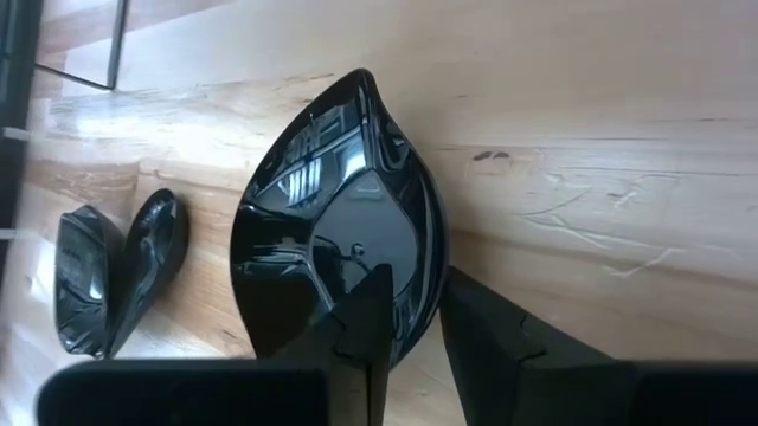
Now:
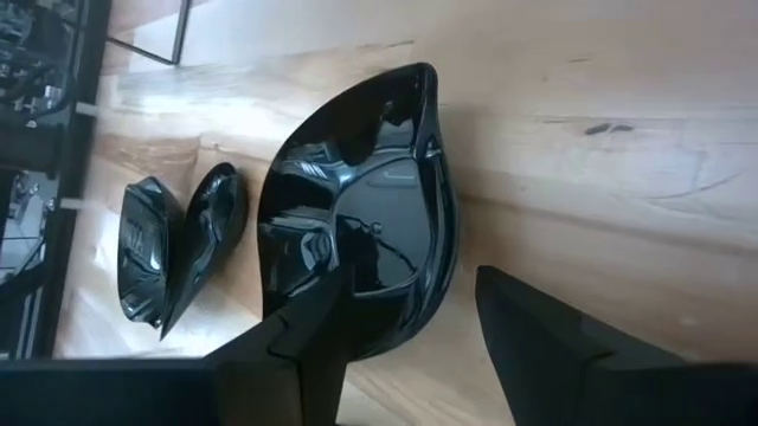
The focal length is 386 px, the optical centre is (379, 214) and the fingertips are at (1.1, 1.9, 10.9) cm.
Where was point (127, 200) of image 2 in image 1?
[62, 229]
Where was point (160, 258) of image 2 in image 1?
[100, 287]
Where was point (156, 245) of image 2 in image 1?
[96, 274]
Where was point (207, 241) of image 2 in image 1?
[149, 267]
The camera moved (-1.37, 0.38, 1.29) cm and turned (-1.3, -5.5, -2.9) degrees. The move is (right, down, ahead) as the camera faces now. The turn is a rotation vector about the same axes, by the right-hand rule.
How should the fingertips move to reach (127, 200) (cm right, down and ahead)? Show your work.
Match in image 1: (62, 229)
Lens distortion: small
Corrected for the turn = (62, 229) rotated by (1.3, 5.5, 2.9) degrees = (120, 205)
Parallax in x = 120 - 127 = -7 px, too small to triangulate
Depth by eye: about 25.2 cm
Right of the camera: about -16.7 cm
Down from the camera: about -0.9 cm
Offset = (right, down, depth) - fingertips = (-16.7, -0.9, 25.2) - (1.1, 1.9, 10.9) = (-17.8, -2.8, 14.3) cm
Would the fingertips close on that exact spot? no
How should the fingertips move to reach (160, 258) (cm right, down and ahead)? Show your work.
Match in image 1: (100, 287)
Lens distortion: small
Corrected for the turn = (100, 287) rotated by (1.3, 5.5, 2.9) degrees = (151, 261)
Parallax in x = 151 - 160 = -9 px, too small to triangulate
Depth by eye: about 21.7 cm
Right of the camera = (x - centre x) * depth / focal length = (160 - 379) * 21.7 / 386 = -12.3 cm
Down from the camera = (y - centre y) * depth / focal length = (258 - 214) * 21.7 / 386 = 2.5 cm
Offset = (right, down, depth) - fingertips = (-12.3, 2.5, 21.7) - (1.1, 1.9, 10.9) = (-13.4, 0.6, 10.8) cm
Would the fingertips close on that exact spot? no
